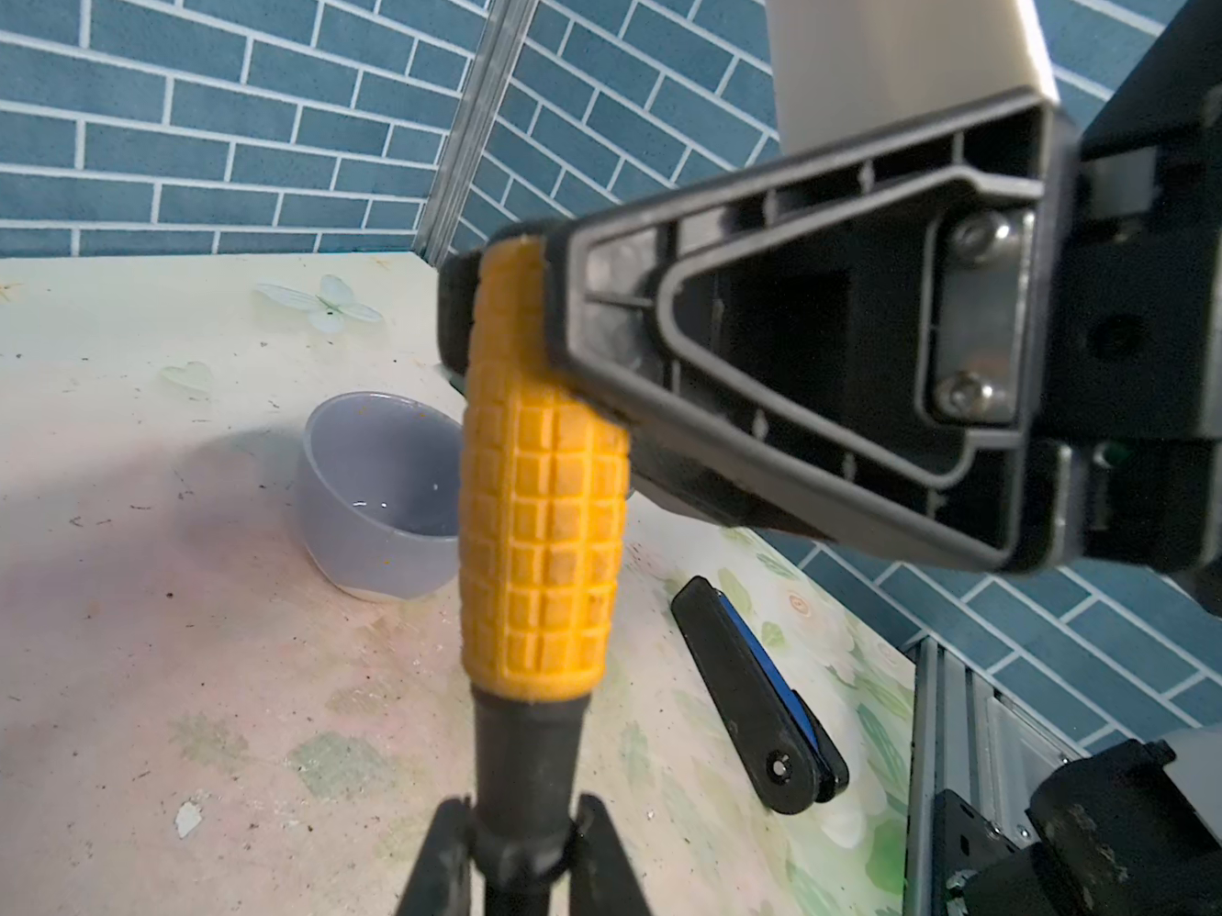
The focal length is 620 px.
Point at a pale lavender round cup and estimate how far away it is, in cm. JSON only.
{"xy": [376, 481], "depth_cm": 39.3}
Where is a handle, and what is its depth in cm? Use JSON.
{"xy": [548, 458], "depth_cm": 6.9}
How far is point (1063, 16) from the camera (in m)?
0.46
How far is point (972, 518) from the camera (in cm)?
8.8
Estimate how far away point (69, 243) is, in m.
0.50
